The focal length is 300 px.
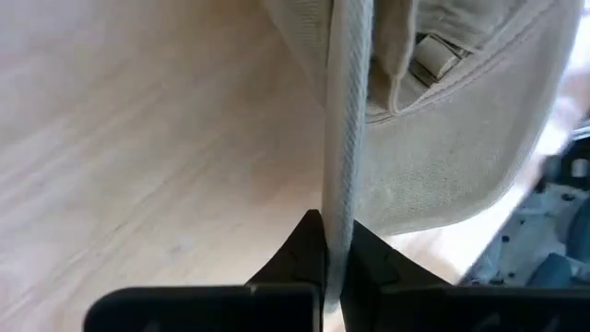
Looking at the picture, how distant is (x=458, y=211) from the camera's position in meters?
0.160

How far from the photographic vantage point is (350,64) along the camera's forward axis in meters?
0.070

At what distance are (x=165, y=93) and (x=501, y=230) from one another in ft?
1.403

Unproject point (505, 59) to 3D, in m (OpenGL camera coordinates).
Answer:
(0.103, 0.054, -0.146)

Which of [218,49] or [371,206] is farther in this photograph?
[371,206]

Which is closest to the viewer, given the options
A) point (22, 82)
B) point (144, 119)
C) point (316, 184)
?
point (22, 82)

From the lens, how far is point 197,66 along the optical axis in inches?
5.09

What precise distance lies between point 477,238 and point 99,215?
37.7cm

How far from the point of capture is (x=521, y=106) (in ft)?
0.498

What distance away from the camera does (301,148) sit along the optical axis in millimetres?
171

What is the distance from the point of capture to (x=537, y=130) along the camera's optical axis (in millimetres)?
153

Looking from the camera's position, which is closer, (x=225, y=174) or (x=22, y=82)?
(x=22, y=82)

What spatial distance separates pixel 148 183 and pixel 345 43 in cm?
10.3

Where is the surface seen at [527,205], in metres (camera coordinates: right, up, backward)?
(0.326, -0.051, -0.418)

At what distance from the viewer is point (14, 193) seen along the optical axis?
0.105m

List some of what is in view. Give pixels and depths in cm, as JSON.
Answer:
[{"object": "tan hat", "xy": [336, 221], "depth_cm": 8.0}]

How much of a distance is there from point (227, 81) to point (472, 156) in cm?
13.1

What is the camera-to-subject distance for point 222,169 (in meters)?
0.148
